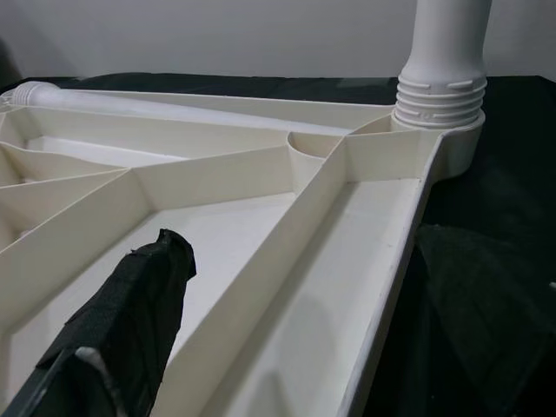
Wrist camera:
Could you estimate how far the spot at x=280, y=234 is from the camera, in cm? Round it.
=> 18cm from the camera.
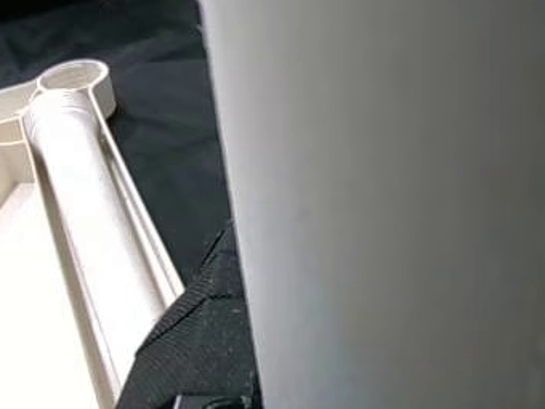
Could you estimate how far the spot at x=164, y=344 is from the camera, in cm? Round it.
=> 7cm from the camera.
